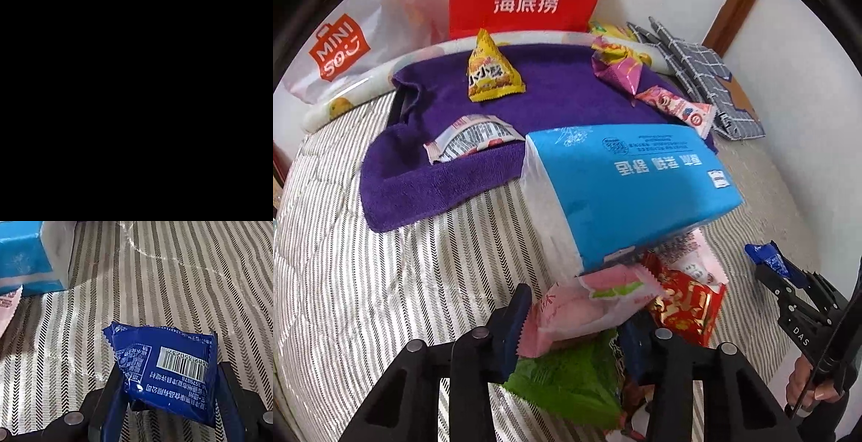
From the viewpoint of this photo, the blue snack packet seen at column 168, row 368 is eleven centimetres away.
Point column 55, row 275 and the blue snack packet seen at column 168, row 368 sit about ten centimetres from each other.
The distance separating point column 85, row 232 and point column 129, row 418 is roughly sixteen centimetres.
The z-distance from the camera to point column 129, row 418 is thirteen centimetres.
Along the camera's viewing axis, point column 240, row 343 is fifteen centimetres out.
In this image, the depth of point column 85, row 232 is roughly twenty-one centimetres.
